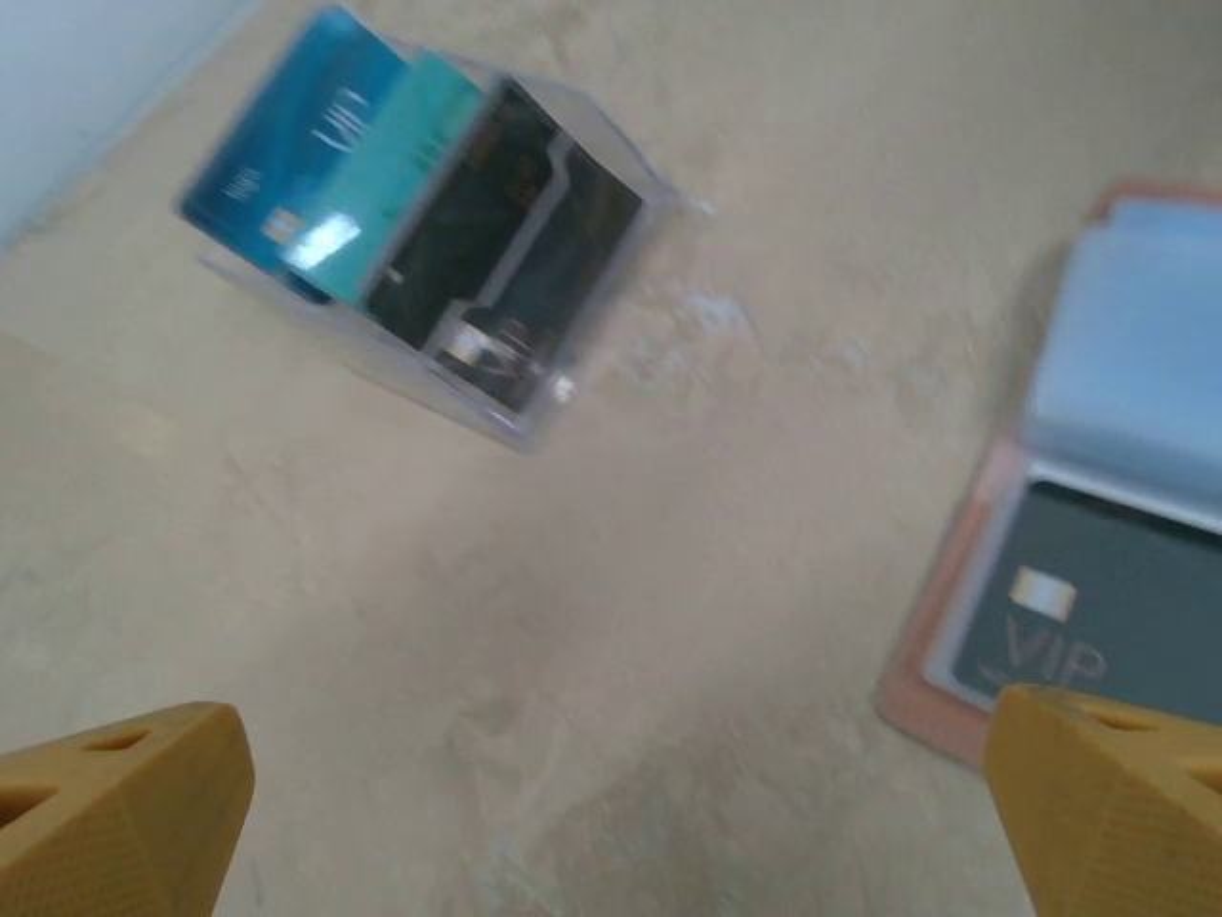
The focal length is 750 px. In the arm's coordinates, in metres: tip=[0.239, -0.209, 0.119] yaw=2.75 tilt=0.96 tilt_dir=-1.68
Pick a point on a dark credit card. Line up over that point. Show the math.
Dark credit card: at (1100, 600)
Where the gripper would land: (767, 768)
Gap right in the picture ≈ 0.078 m
Gap up in the picture ≈ 0.032 m
Picture right, in the arm's axes = (cos(yaw), sin(yaw)) = (cos(2.75), sin(2.75)) = (-0.924, 0.382)
Picture up, in the arm's axes = (-sin(yaw), cos(yaw)) = (-0.382, -0.924)
Move = gap right × picture right + gap up × picture up = 0.078 × (-0.924, 0.382) + 0.032 × (-0.382, -0.924) = (-0.084, 0.000) m
New position = tip + move = (0.239, -0.209) + (-0.084, 0.000) = (0.155, -0.209) m
Length of the move = √((-0.084)² + 0.000²) = 0.084 m
Already lined up (within 0.02 m)? 0.084 ≥ 0.02, so no
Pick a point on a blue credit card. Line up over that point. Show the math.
Blue credit card: at (308, 119)
Where the gripper would land: (767, 768)
Gap right in the picture ≈ -0.125 m
Gap up in the picture ≈ 0.201 m
Picture right, in the arm's axes = (cos(yaw), sin(yaw)) = (cos(2.75), sin(2.75)) = (-0.924, 0.382)
Picture up, in the arm's axes = (-sin(yaw), cos(yaw)) = (-0.382, -0.924)
Move = gap right × picture right + gap up × picture up = -0.125 × (-0.924, 0.382) + 0.201 × (-0.382, -0.924) = (0.039, -0.233) m
New position = tip + move = (0.239, -0.209) + (0.039, -0.233) = (0.278, -0.442) m
Length of the move = √(0.039² + (-0.233)²) = 0.236 m
Already lined up (within 0.02 m)? 0.236 ≥ 0.02, so no
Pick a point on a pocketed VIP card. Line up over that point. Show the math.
Pocketed VIP card: at (350, 220)
Where the gripper would land: (767, 768)
Gap right in the picture ≈ -0.110 m
Gap up in the picture ≈ 0.161 m
Picture right, in the arm's axes = (cos(yaw), sin(yaw)) = (cos(2.75), sin(2.75)) = (-0.924, 0.382)
Picture up, in the arm's axes = (-sin(yaw), cos(yaw)) = (-0.382, -0.924)
Move = gap right × picture right + gap up × picture up = -0.110 × (-0.924, 0.382) + 0.161 × (-0.382, -0.924) = (0.040, -0.191) m
New position = tip + move = (0.239, -0.209) + (0.040, -0.191) = (0.279, -0.400) m
Length of the move = √(0.040² + (-0.191)²) = 0.195 m
Already lined up (within 0.02 m)? 0.195 ≥ 0.02, so no
